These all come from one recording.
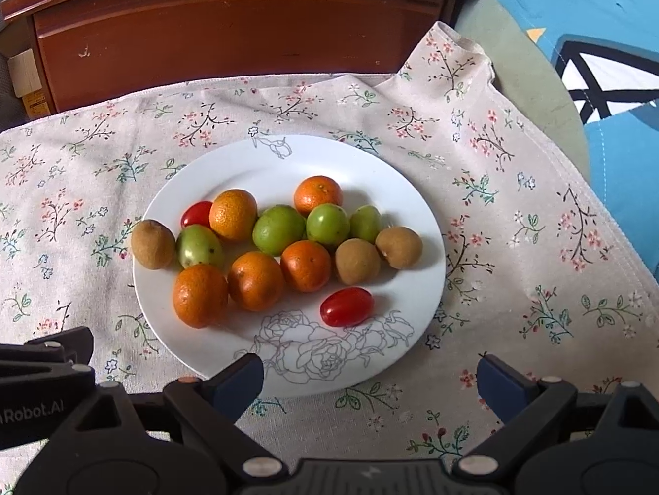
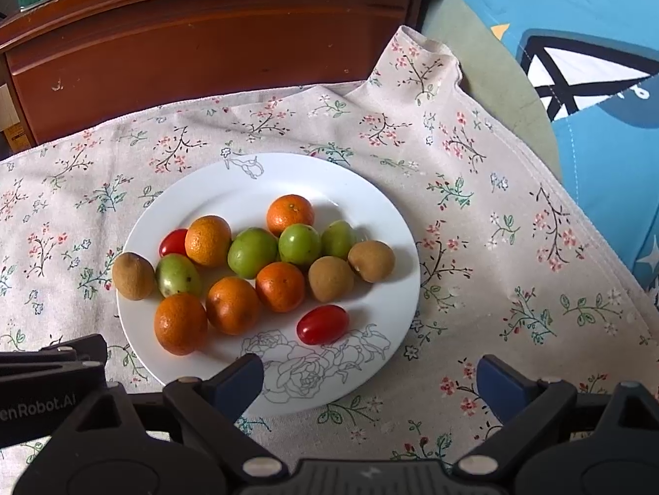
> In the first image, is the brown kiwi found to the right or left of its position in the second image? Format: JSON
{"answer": "left"}
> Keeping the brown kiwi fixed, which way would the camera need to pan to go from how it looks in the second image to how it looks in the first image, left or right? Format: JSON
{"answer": "right"}
